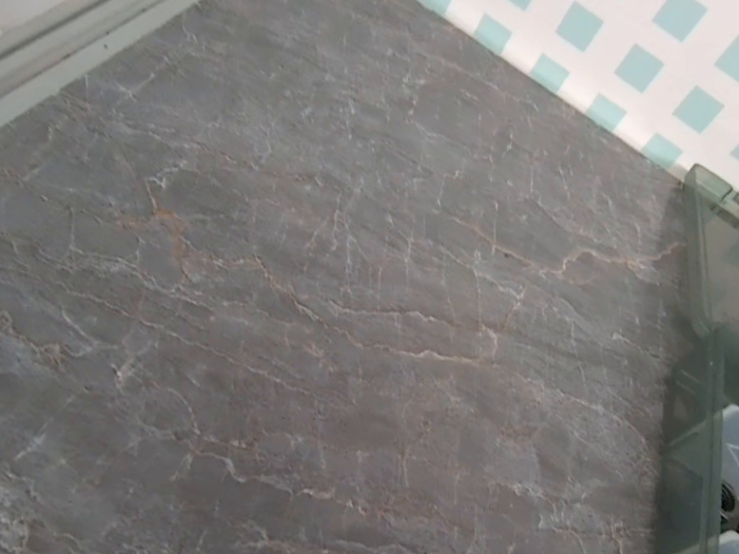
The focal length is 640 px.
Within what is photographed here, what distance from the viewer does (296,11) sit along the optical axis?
0.456 meters

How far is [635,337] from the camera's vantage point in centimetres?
39.4

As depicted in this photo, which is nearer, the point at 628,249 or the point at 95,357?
the point at 95,357

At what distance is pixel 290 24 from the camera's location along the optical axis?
1.460ft

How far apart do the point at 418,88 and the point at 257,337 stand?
0.758ft

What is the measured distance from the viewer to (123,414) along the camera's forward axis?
0.889 feet

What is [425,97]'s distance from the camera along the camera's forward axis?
45.4 centimetres

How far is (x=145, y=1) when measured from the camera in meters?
0.436

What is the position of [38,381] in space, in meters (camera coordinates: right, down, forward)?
(-0.130, 0.038, 0.267)

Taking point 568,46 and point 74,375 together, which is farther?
point 568,46

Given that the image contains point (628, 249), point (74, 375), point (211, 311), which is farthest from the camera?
point (628, 249)

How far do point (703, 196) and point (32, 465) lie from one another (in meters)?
0.490

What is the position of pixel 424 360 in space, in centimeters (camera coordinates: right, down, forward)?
(3.1, 4.0, 33.3)

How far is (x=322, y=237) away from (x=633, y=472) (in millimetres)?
208

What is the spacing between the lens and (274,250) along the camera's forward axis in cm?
33.9

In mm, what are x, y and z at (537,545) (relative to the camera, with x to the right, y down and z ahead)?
(81, 118, 298)

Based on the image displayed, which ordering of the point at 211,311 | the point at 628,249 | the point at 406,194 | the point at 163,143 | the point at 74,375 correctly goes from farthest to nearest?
the point at 628,249
the point at 406,194
the point at 163,143
the point at 211,311
the point at 74,375

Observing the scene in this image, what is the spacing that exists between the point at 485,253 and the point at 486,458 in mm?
125

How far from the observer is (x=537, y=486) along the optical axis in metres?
0.315

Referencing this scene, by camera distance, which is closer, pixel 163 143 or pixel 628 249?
pixel 163 143

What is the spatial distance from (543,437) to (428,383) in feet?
0.222

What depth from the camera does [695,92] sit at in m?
0.506

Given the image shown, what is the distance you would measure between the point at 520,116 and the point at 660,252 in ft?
0.466
